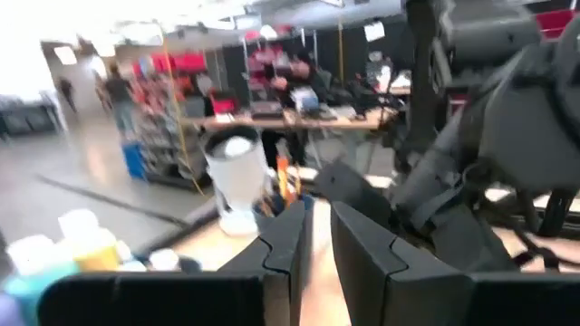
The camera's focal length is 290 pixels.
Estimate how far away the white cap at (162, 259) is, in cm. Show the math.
Real span ≈ 3.1 cm
Edge pixels: (149, 259), (178, 259)
Span in the image = 178 − 149 = 29 px
Distance = focal length × real span / span in the image = 290 × 3.1 / 29 = 31.0 cm
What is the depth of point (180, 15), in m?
4.868
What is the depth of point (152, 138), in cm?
315.9
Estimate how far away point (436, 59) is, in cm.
24.3
